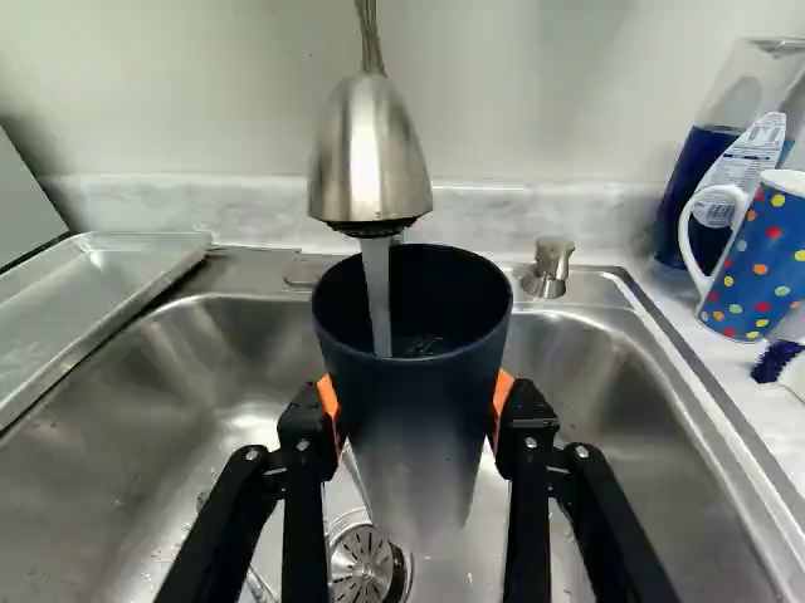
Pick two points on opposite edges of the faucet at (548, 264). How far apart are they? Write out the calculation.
Real span: about 6.7 cm
Edges: (539, 295), (557, 236)
Span in the image = sqrt((557 - 539)^2 + (295 - 236)^2) = 62 px
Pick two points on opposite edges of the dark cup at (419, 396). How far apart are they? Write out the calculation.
Real span: about 6.3 cm
Edges: (332, 381), (489, 409)
Span in the image = sqrt((489 - 332)^2 + (409 - 381)^2) = 159 px
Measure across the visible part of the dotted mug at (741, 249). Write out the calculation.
Real span: about 14.0 cm
Edges: (741, 190), (741, 341)
Span in the image = 341 - 190 = 151 px
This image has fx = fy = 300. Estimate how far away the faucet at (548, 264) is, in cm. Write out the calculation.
Distance = focal length * real span / span in the image = 300 * 6.7 / 62 = 32.4 cm
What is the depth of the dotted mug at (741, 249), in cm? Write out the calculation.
Distance = focal length * real span / span in the image = 300 * 14.0 / 151 = 27.8 cm
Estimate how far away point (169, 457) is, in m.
0.360
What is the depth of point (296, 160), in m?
0.400
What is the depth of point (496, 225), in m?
0.402
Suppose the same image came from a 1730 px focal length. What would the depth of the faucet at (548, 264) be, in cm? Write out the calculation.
Distance = focal length * real span / span in the image = 1730 * 6.7 / 62 = 187.0 cm
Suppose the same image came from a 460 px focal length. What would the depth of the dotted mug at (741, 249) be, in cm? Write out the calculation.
Distance = focal length * real span / span in the image = 460 * 14.0 / 151 = 42.6 cm
